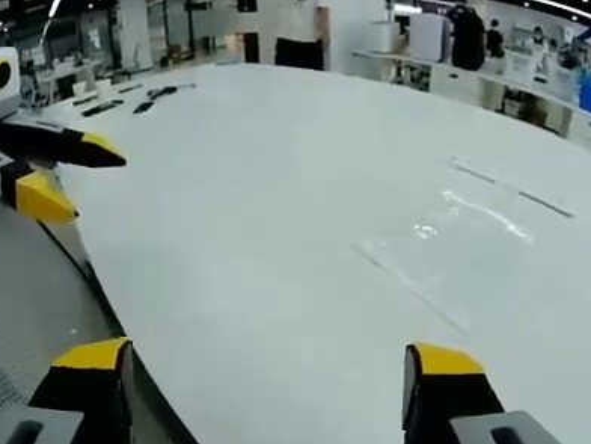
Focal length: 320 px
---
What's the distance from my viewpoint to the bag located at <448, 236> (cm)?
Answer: 37.1cm
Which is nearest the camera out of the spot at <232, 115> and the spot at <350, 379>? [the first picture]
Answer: the spot at <350, 379>
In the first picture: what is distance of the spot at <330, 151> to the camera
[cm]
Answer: 58.1cm
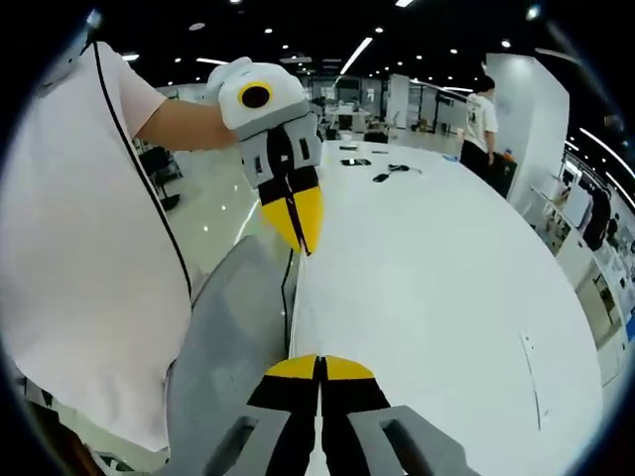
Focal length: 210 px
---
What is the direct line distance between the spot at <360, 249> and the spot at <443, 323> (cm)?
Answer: 28.9cm
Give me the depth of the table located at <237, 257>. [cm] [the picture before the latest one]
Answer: 34.0cm
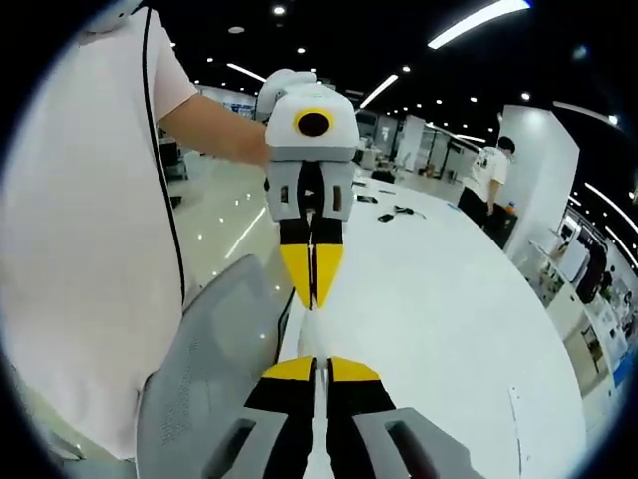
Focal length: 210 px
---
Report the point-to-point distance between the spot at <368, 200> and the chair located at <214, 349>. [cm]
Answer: 108.8cm
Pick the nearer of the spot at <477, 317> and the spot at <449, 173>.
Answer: the spot at <477, 317>
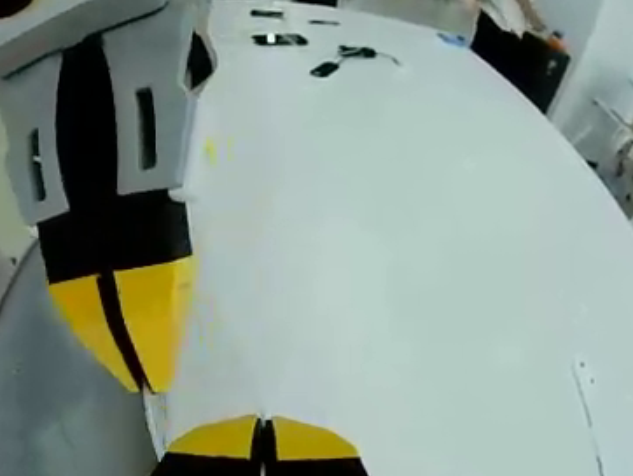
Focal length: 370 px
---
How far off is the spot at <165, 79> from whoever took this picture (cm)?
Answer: 10.0cm
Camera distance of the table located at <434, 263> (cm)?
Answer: 53.0cm
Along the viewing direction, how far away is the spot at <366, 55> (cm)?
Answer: 105.1cm
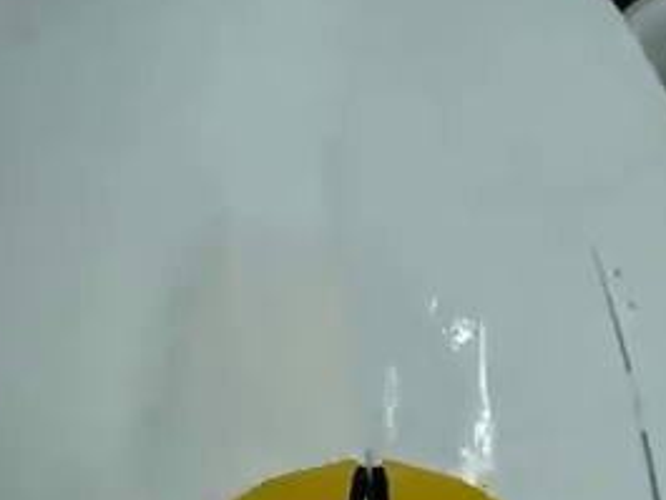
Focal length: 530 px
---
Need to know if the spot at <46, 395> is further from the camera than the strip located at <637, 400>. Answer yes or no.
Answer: no
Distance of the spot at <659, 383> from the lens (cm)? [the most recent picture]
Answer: 42.6cm
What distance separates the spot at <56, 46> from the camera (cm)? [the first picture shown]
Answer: 433.4cm
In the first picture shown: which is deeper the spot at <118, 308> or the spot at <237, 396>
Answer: the spot at <118, 308>
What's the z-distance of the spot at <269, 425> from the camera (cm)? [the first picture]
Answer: 19.4cm
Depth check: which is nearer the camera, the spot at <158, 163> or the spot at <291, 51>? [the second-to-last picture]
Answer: the spot at <158, 163>
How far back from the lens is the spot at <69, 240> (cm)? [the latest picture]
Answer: 21.7cm
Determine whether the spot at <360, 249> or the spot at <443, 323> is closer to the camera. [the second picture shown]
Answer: the spot at <443, 323>
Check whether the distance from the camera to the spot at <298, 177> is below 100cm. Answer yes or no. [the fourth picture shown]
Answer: yes
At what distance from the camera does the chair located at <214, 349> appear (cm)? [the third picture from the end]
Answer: 25.9cm
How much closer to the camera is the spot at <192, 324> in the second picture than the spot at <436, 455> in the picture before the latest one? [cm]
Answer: 10.7cm
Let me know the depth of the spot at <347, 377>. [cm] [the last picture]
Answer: 26.3cm
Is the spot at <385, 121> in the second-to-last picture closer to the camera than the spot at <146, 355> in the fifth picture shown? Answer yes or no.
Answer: no
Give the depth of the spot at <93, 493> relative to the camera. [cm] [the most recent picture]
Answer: 17.8cm
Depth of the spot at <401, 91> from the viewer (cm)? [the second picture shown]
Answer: 454.8cm
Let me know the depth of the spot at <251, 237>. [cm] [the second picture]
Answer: 40.1cm
